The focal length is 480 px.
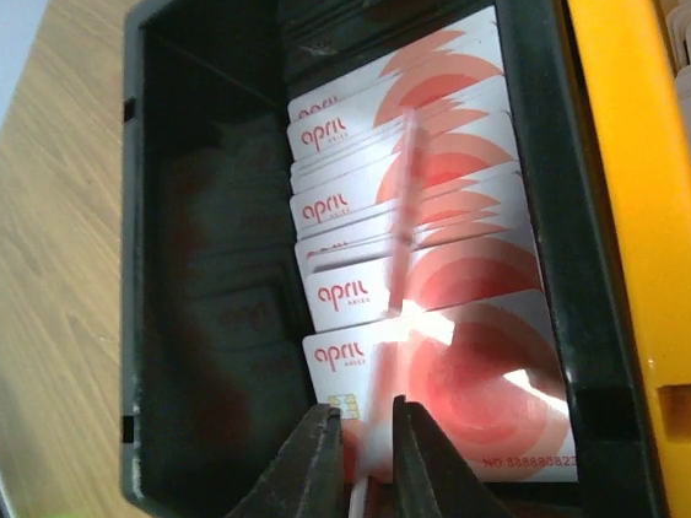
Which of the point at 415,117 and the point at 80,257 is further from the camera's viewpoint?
the point at 80,257

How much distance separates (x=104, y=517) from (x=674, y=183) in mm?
301

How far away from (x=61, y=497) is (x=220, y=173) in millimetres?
246

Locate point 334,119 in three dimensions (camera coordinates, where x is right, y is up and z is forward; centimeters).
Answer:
(-0.4, 5.1, 17.6)

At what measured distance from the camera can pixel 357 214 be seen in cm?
16.6

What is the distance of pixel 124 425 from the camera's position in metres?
0.124

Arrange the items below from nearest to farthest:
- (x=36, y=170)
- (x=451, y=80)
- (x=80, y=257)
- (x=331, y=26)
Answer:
(x=451, y=80) < (x=331, y=26) < (x=80, y=257) < (x=36, y=170)

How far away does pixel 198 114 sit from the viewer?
0.511 feet

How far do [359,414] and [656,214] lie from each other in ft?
0.400

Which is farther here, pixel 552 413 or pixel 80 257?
pixel 80 257

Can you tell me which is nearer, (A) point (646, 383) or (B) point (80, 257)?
(A) point (646, 383)

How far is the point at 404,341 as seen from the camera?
151mm

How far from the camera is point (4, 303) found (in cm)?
36.6

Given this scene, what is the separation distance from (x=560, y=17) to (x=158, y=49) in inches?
4.66

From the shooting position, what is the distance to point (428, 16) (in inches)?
6.12

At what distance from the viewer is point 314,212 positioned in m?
0.177

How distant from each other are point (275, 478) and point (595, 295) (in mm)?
51

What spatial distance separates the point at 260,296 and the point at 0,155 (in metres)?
0.368

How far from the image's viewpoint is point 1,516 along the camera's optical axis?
325mm

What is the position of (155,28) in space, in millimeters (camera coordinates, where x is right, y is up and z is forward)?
(-56, 68, 144)

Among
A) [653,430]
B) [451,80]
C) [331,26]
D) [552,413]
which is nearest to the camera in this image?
[653,430]

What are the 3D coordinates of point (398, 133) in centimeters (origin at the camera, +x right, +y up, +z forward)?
(1.8, 4.2, 16.0)

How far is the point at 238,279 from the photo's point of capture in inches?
6.19
